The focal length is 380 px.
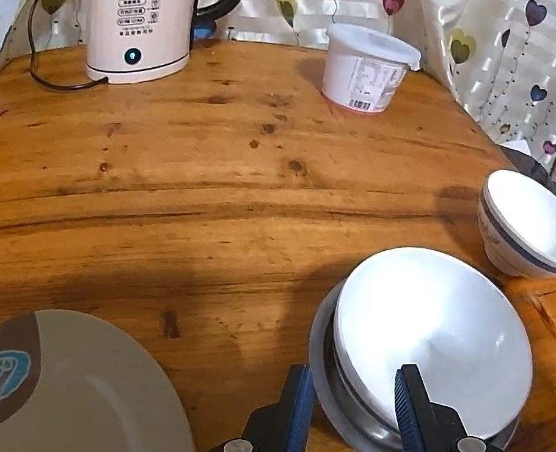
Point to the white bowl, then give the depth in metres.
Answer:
(432, 334), 0.179 metres

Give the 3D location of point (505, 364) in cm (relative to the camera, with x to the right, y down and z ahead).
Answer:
(11.4, 6.8, 15.5)

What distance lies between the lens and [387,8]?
1.944 ft

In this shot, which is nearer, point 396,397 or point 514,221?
point 396,397

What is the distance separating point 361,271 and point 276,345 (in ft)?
0.236

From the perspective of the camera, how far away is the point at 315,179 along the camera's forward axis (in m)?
0.332

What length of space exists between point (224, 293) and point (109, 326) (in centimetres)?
8.3

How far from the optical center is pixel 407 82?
57.2cm

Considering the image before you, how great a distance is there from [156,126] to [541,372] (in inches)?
16.10

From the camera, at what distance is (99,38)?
378mm

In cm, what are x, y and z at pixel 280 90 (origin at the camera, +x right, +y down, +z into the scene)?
(-0.2, -17.0, 45.1)

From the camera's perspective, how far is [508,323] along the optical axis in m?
0.172

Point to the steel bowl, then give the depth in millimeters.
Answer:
(352, 421), 146 millimeters

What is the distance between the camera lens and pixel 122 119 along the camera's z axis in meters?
0.360

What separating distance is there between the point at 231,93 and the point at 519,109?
0.772 m

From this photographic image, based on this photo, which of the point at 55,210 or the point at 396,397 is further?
the point at 55,210

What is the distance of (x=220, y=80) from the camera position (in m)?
0.449

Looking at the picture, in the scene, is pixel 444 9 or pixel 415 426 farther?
pixel 444 9

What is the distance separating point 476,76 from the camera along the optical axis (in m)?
0.654
